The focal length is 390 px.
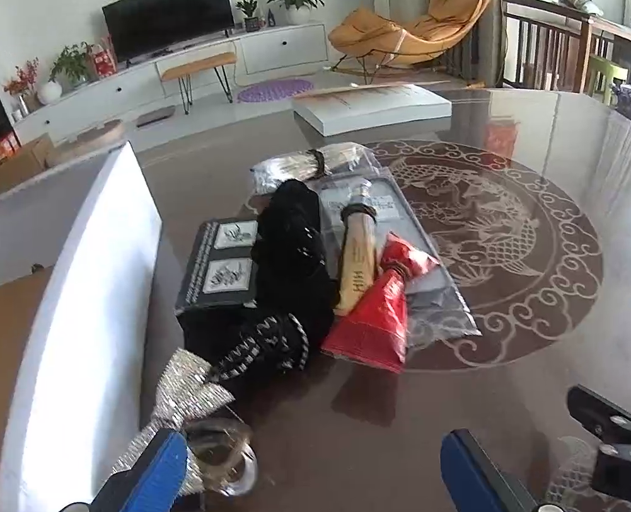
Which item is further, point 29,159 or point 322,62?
point 322,62

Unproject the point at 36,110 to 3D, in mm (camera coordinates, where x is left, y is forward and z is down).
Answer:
(2000, 2191, -1196)

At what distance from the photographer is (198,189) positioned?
16.54 inches

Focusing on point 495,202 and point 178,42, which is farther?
point 178,42

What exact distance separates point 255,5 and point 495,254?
2850mm

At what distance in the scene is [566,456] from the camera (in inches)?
6.34

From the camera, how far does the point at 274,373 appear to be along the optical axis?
0.204m

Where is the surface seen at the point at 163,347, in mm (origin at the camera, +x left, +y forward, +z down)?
(107, 253, 61)

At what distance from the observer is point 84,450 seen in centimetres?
13.6

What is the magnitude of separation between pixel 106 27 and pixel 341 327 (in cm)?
302.1

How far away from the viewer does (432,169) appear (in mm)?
398

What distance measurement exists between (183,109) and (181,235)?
7.898 feet

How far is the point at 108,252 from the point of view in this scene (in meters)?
0.227

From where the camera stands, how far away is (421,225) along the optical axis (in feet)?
1.065

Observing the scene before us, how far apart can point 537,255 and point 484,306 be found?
8.4cm

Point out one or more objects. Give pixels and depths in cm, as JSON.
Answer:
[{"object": "open box", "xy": [93, 297], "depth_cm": 19.1}, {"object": "white box", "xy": [93, 247], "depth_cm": 20.5}, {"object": "silver bow", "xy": [180, 404], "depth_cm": 16.7}, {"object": "table", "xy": [603, 247], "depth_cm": 28.9}]

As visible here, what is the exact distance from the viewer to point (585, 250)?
0.940 feet

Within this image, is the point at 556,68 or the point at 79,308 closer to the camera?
the point at 79,308
